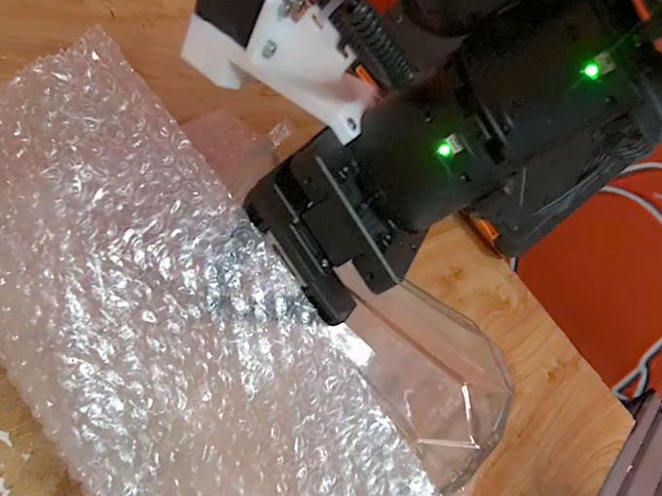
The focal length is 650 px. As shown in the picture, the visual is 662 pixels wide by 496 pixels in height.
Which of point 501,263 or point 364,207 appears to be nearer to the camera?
point 364,207

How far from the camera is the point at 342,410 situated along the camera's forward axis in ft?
0.910

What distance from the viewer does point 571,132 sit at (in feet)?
0.792

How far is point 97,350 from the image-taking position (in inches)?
10.25

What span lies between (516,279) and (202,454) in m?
0.466

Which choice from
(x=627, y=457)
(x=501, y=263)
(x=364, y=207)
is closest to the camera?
(x=364, y=207)

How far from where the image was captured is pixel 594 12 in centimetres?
22.2

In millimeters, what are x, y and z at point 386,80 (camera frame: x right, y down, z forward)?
(22, -62, 276)

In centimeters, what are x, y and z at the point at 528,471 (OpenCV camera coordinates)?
(14.5, 15.7, 48.0)

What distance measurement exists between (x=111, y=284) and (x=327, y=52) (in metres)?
0.126

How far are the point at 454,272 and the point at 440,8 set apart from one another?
15.24 inches

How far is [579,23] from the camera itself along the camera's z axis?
22.4 cm

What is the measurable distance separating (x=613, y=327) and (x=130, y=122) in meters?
0.585

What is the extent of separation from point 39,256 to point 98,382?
0.177 ft

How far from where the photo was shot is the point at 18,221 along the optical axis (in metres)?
0.263

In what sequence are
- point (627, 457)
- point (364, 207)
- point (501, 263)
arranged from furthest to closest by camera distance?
point (501, 263) > point (627, 457) > point (364, 207)

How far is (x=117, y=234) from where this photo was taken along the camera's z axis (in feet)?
0.889

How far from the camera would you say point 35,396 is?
10.09 inches

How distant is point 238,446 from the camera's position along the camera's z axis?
0.872 ft

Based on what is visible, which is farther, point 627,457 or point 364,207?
point 627,457

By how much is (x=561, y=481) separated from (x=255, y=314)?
0.331m

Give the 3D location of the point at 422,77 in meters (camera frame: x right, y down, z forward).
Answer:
(0.034, -0.059, 0.259)
